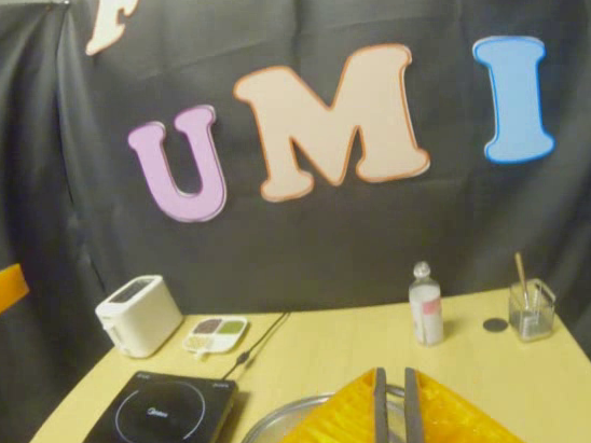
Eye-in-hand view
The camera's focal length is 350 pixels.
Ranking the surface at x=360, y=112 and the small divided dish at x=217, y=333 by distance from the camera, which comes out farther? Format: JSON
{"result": "small divided dish at x=217, y=333"}

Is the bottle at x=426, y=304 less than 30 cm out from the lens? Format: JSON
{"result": false}

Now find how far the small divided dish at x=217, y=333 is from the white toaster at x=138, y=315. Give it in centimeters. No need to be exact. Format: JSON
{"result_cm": 21}

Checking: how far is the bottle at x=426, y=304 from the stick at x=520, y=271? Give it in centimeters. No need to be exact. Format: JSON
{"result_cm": 22}

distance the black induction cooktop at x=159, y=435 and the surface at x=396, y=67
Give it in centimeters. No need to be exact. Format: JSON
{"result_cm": 88}

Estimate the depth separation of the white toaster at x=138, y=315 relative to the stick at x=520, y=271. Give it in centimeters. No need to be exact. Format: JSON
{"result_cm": 21}

